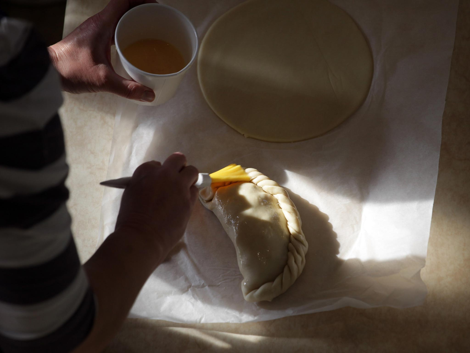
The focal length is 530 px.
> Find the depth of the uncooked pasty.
roughly 67.9 cm
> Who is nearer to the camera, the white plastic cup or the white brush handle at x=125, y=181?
the white brush handle
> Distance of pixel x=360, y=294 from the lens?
roughly 64.8 cm
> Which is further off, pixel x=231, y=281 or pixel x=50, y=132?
pixel x=231, y=281
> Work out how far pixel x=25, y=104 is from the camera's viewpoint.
roughly 38.6 cm
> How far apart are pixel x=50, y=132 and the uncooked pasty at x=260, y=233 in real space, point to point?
roughly 34.5 cm
